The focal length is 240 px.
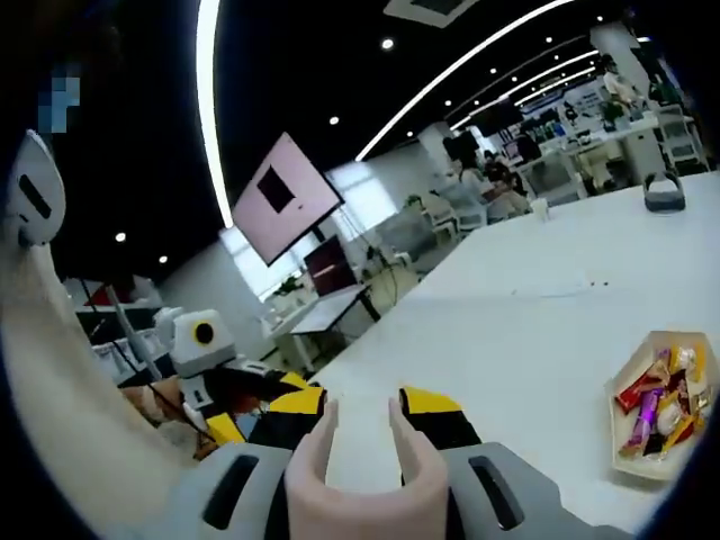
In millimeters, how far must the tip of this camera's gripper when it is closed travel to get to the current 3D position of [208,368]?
207

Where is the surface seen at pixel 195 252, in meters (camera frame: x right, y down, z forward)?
(-3.352, -0.523, 3.891)

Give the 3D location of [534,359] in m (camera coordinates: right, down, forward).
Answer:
(0.283, 0.133, 0.304)

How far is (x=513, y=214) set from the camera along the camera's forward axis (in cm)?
200.0

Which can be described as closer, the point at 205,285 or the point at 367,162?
the point at 205,285

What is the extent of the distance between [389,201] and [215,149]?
439.4 cm

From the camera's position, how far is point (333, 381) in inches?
25.28

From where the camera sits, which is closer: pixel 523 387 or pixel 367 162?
pixel 523 387

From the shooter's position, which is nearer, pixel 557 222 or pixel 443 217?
pixel 557 222

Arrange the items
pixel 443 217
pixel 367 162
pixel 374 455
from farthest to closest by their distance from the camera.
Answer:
1. pixel 367 162
2. pixel 443 217
3. pixel 374 455

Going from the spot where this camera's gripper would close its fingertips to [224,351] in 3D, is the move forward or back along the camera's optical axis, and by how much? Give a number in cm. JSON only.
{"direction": "forward", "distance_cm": 10.2}

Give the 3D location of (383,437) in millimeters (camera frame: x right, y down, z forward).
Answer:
(35, 283, 359)

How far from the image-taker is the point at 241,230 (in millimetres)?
1092

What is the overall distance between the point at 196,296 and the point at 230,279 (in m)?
0.813

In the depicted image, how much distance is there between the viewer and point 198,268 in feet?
12.835

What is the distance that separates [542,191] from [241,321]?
16.231 feet

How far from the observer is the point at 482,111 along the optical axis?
6.687ft

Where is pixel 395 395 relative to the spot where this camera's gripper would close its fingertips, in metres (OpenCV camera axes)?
(0.055, 0.187, 0.324)

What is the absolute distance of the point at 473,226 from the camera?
2138 millimetres

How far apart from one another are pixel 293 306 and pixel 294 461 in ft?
7.909

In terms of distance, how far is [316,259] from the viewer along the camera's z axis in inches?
43.70

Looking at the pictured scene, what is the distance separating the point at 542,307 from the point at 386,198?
18.249 ft

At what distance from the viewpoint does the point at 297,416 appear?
0.075 m

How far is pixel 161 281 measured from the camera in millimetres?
3570

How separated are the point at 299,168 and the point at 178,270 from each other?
15.023 feet

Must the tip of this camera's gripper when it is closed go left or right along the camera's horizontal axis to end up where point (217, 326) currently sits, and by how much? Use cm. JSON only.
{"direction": "left", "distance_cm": 17.3}

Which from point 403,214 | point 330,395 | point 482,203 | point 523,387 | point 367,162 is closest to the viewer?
point 523,387
